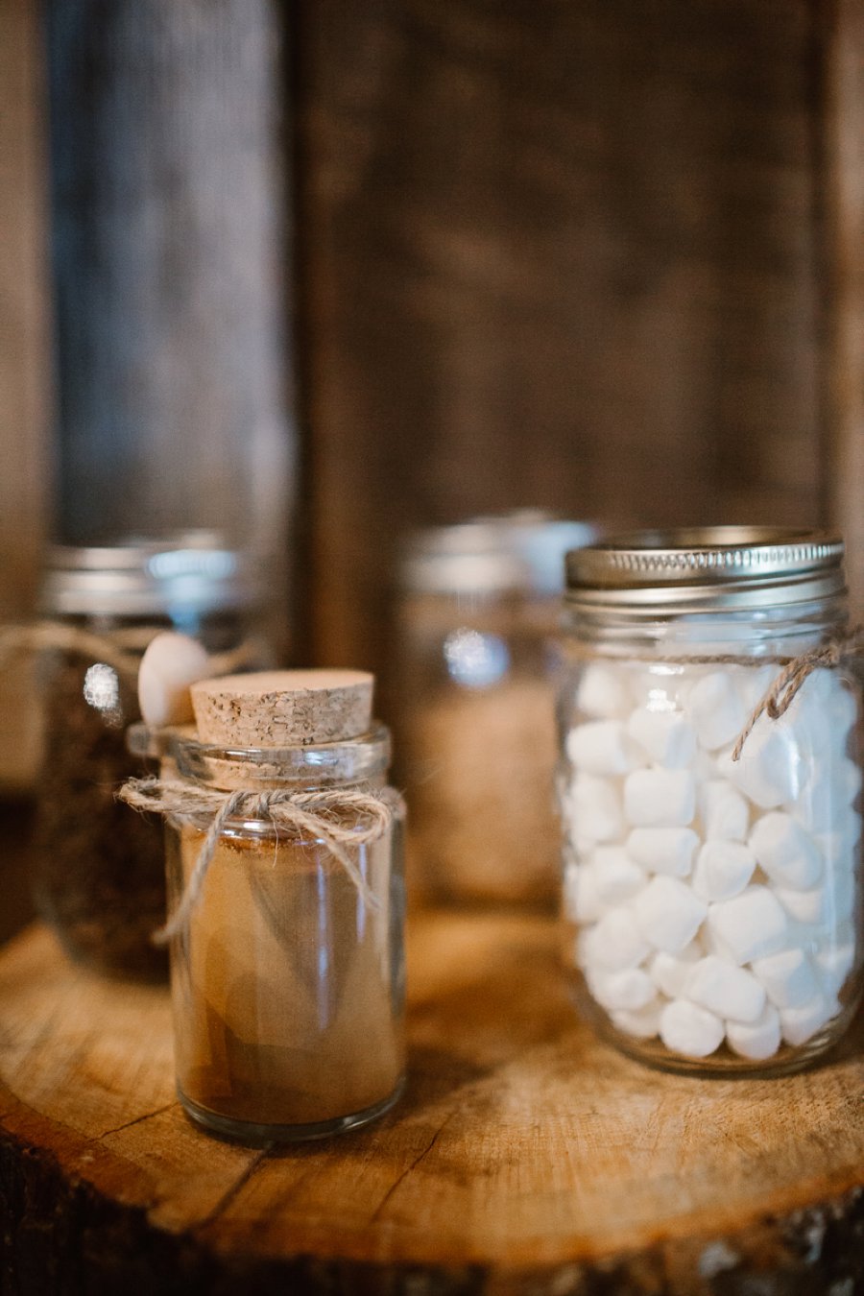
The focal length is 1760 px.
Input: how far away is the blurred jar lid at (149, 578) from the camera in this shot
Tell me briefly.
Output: 51.9 cm, roughly.
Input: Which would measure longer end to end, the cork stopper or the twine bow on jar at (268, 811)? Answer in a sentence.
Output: The twine bow on jar is the bigger object.
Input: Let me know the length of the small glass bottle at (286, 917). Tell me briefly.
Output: Roughly 11.5 cm at its longest.
